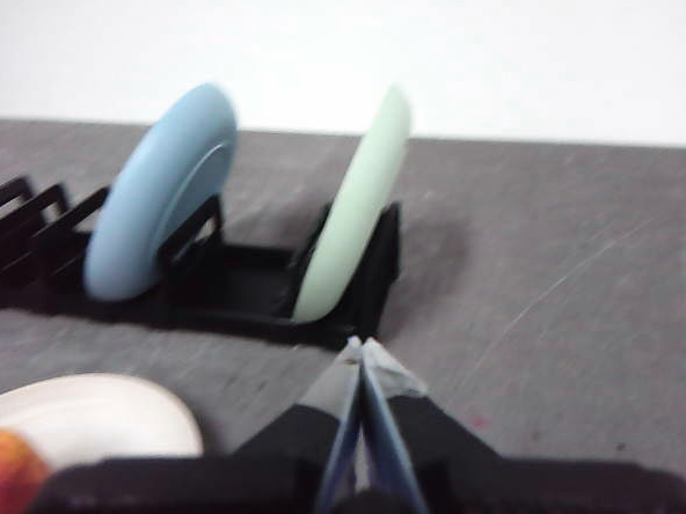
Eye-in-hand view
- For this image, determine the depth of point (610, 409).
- about 0.356m
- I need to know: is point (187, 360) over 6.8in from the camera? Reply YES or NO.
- YES
